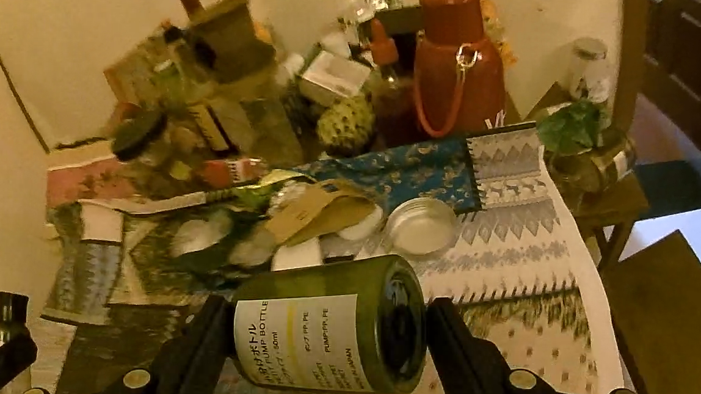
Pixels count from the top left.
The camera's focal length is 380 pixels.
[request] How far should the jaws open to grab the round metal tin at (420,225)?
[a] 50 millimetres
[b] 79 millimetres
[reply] b
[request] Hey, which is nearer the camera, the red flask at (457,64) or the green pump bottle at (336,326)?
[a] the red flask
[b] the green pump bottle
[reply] b
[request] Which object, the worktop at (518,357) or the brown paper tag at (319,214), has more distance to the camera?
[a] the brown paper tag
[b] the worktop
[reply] a
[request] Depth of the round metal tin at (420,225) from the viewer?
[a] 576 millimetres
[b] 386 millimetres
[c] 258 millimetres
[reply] b
